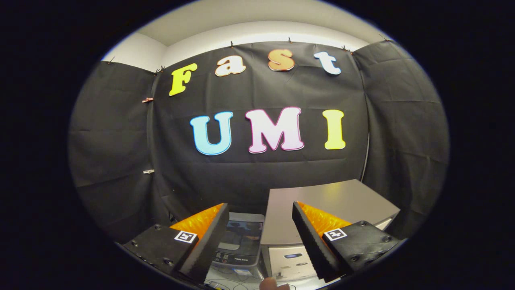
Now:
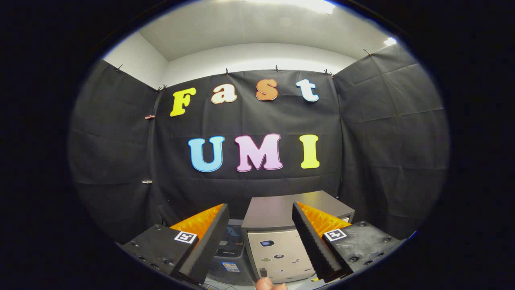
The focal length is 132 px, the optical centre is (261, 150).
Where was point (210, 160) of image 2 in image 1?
[216, 141]
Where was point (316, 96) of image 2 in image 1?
[338, 69]
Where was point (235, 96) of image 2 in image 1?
[243, 67]
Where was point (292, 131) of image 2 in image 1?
[314, 105]
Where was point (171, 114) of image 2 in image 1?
[170, 93]
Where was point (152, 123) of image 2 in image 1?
[150, 106]
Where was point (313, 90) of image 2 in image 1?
[333, 62]
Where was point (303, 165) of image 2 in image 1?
[327, 145]
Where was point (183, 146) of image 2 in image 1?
[184, 126]
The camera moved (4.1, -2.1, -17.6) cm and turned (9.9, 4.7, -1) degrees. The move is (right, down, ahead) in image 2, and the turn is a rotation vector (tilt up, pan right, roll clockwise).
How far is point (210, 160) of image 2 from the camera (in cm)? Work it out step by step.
In image 1: (216, 141)
Lens distortion: small
With the camera's turn undone = (216, 141) rotated by (-9.9, -4.7, 1) degrees = (203, 163)
Disparity in x = 203 - 210 = -7 px, too small to triangulate
Depth by eye ~ 100.5 cm
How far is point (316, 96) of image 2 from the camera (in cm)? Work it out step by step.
In image 1: (338, 69)
Lens distortion: too large to triangulate
Depth by eye ~ 105.9 cm
